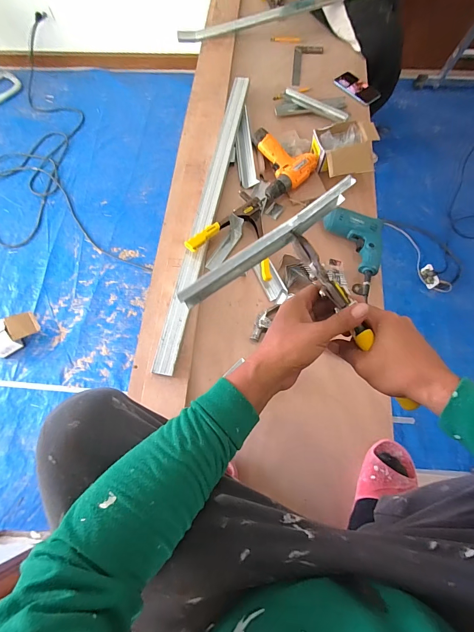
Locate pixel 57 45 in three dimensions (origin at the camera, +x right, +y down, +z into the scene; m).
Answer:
(-1.170, -1.766, 2.057)

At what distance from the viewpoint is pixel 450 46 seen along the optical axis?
1.90m

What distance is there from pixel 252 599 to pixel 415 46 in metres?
2.85

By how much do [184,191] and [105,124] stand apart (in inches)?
60.67

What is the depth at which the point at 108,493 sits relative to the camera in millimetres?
270

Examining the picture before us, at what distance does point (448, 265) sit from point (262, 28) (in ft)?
4.51

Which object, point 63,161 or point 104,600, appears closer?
point 104,600

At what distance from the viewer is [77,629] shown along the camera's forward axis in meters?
0.20

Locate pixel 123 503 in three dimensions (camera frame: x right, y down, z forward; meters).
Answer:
(-0.095, 0.157, 0.264)

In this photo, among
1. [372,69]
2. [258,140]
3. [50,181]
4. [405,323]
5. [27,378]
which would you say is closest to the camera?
[405,323]

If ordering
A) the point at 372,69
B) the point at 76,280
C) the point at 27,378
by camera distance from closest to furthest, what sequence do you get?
the point at 372,69 < the point at 27,378 < the point at 76,280

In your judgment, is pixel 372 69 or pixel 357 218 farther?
pixel 372 69

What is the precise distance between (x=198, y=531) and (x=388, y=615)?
180mm

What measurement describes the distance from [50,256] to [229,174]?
4.115ft

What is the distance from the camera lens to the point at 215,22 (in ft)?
3.94

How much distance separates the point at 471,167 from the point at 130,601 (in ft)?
7.24

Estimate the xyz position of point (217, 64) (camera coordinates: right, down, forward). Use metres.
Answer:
(-0.069, -0.880, 1.101)

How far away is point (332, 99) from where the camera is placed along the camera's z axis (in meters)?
1.04

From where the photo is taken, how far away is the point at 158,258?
0.85 metres

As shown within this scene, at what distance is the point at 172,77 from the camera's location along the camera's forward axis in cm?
209.0

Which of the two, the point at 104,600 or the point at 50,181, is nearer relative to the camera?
the point at 104,600

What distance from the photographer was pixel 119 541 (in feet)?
0.81

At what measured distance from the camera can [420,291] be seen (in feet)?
5.31
